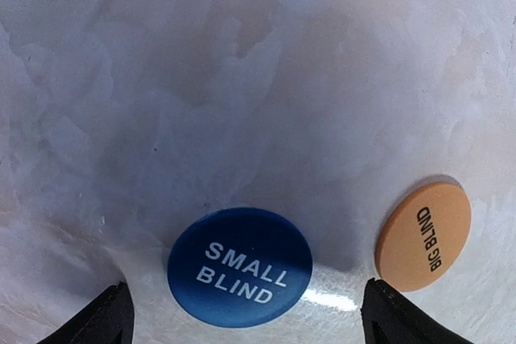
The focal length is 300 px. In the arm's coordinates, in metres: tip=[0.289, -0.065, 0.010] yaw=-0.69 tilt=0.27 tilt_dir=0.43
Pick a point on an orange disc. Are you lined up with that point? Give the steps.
Orange disc: pixel (423, 237)
Where the gripper would land: (245, 297)
Error right in the picture ~ 0.071 m
Error up in the picture ~ 0.015 m
Picture right, in the arm's axes = (cos(yaw), sin(yaw)) = (cos(-0.69), sin(-0.69)) = (0.771, -0.637)
Picture up, in the arm's axes = (-sin(yaw), cos(yaw)) = (0.637, 0.771)
Move = error right * picture right + error up * picture up = 0.071 * (0.771, -0.637) + 0.015 * (0.637, 0.771) = (0.064, -0.034) m
Target = tip + move = (0.289, -0.065) + (0.064, -0.034) = (0.353, -0.099) m
Distance to move = sqrt(0.064**2 + (-0.034)**2) = 0.072 m
Lined up (within 0.02 m)? 0.072 >= 0.02, so no
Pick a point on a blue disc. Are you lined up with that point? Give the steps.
Blue disc: pixel (240, 263)
Where the gripper would land: (245, 297)
Error right in the picture ~ -0.001 m
Error up in the picture ~ 0.014 m
Picture right, in the arm's axes = (cos(yaw), sin(yaw)) = (cos(-0.69), sin(-0.69)) = (0.771, -0.637)
Picture up, in the arm's axes = (-sin(yaw), cos(yaw)) = (0.637, 0.771)
Move = error right * picture right + error up * picture up = -0.001 * (0.771, -0.637) + 0.014 * (0.637, 0.771) = (0.008, 0.011) m
Target = tip + move = (0.289, -0.065) + (0.008, 0.011) = (0.297, -0.054) m
Distance to move = sqrt(0.008**2 + 0.011**2) = 0.014 m
Lined up (within 0.02 m)? 0.014 < 0.02, so yes
